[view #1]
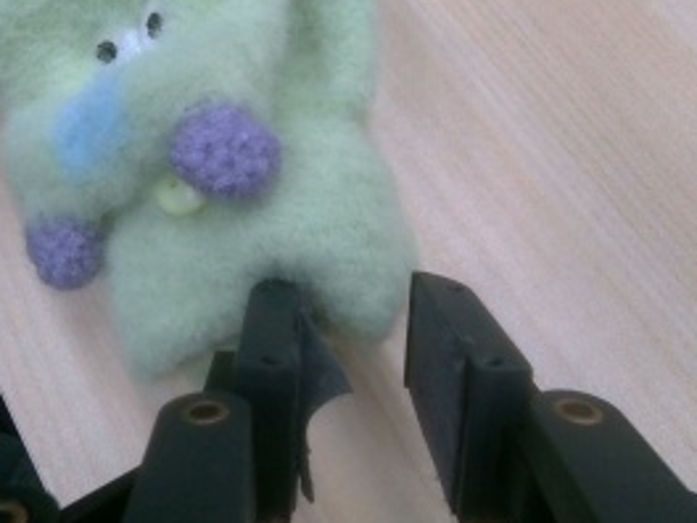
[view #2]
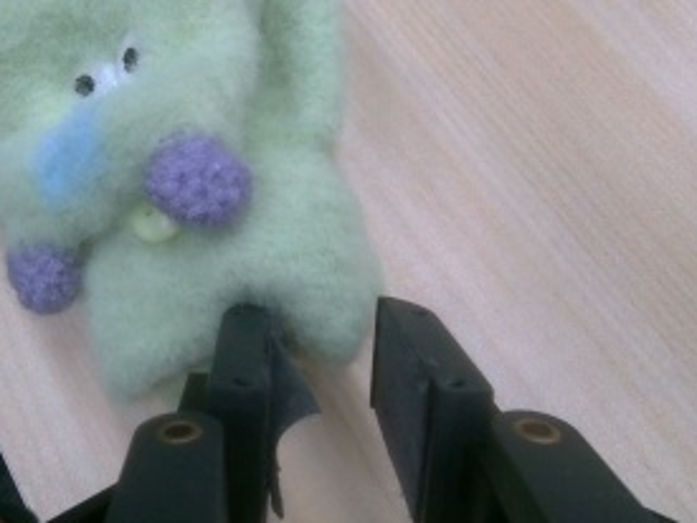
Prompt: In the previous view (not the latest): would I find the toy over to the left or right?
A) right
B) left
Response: B

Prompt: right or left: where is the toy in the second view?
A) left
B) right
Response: A

